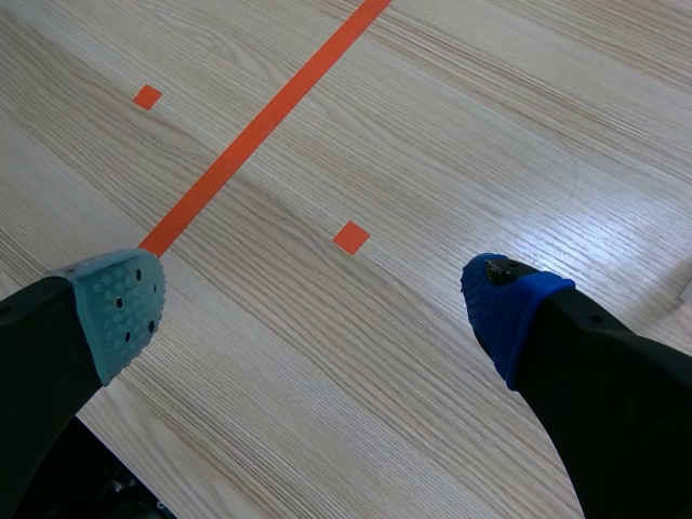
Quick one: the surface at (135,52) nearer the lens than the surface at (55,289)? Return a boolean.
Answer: False
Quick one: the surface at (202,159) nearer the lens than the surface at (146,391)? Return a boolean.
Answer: False
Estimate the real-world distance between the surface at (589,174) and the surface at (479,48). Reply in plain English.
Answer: Measured point to point, the surface at (589,174) and the surface at (479,48) are 139 millimeters apart.
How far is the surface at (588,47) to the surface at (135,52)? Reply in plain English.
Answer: Measured in 3D, the distance from the surface at (588,47) to the surface at (135,52) is 390 millimeters.
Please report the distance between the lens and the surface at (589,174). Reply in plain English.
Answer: The camera depth at the surface at (589,174) is 307 millimeters.
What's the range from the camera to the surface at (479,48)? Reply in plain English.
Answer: The surface at (479,48) appears at a camera distance of 349 millimeters.
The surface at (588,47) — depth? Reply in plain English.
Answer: The estimated depth of the surface at (588,47) from the camera is 341 millimeters.
